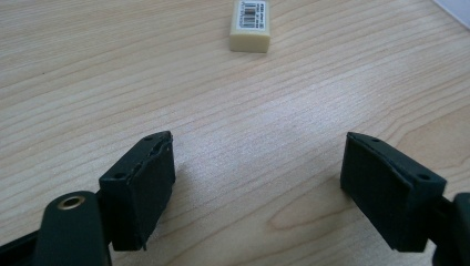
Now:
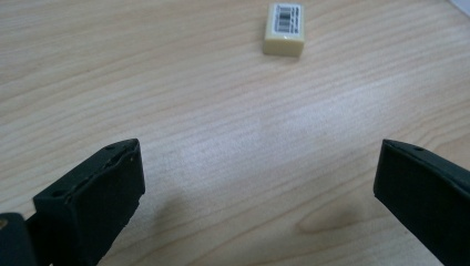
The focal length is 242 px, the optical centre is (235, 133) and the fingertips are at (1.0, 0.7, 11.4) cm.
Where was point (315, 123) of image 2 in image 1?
[284, 116]
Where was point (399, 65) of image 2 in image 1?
[365, 58]
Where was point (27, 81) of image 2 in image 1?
out of view
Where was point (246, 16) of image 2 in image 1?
[212, 14]
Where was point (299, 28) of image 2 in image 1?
[264, 23]
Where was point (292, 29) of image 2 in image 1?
[257, 24]
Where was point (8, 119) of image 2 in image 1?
out of view
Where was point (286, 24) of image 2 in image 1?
[251, 19]
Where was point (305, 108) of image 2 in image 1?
[273, 101]
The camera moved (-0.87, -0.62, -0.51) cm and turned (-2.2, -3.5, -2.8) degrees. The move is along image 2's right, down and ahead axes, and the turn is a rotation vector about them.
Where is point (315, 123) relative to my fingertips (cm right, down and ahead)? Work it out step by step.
Same point in image 1: (284, 116)
Lens distortion: small
With the camera's turn undone = (284, 116) rotated by (2.2, 3.5, 2.8) degrees = (301, 109)
Parallax in x = 301 - 315 = -14 px
Pixels from centre = 301 - 235 = 66 px
Depth = (focal length · move right - pixels from centre · move ahead) / parallax = (242 · (-0.87) - 66 · (-0.51)) / (-14) = (-210.54 - (-33.66)) / (-14) = -176.88 / (-14) = 12.6 cm
Right of the camera = (x - centre x) · depth / focal length = (315 - 235) · 12.6 / 242 = 4.2 cm
Down from the camera = (y - centre y) · depth / focal length = (123 - 133) · 12.6 / 242 = -0.5 cm
From the fingertips = (right, down, depth) - fingertips = (4.2, -0.5, 12.6) - (1.0, 0.7, 11.4) = (3.2, -1.2, 1.2) cm
Between the fingers? no
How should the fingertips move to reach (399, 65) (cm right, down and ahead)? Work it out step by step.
Same point in image 1: (365, 58)
Lens distortion: small
With the camera's turn undone = (365, 58) rotated by (2.2, 3.5, 2.8) degrees = (391, 52)
Parallax in y = 52 - 65 = -13 px
Pixels from centre = 52 - 133 = -81 px
Depth = (focal length · move down - pixels from centre · move ahead) / parallax = (242 · (-0.62) - (-81) · (-0.51)) / (-13) = (-150.04 - 41.31) / (-13) = -191.35 / (-13) = 14.7 cm
Right of the camera = (x - centre x) · depth / focal length = (399 - 235) · 14.7 / 242 = 10.0 cm
Down from the camera = (y - centre y) · depth / focal length = (65 - 133) · 14.7 / 242 = -4.1 cm
From the fingertips = (right, down, depth) - fingertips = (10.0, -4.1, 14.7) - (1.0, 0.7, 11.4) = (9.0, -4.8, 3.3) cm
Between the fingers? no
